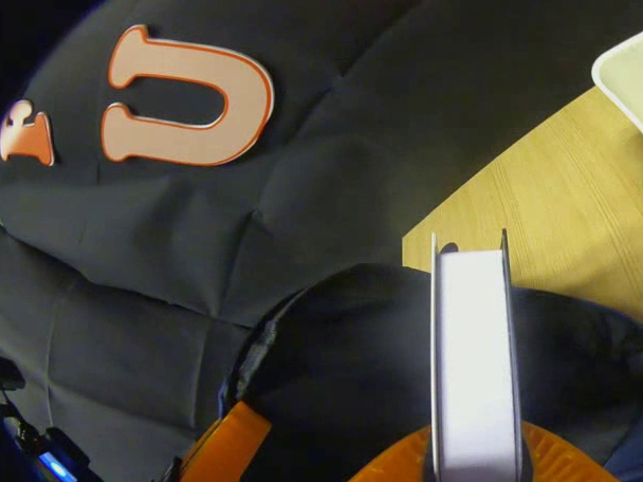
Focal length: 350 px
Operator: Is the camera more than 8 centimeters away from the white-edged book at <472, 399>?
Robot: Yes.
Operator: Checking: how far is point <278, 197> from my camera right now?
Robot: 62.7 centimeters.
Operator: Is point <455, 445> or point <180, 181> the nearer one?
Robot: Point <455, 445>.
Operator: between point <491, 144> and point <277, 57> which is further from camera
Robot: Point <491, 144>.
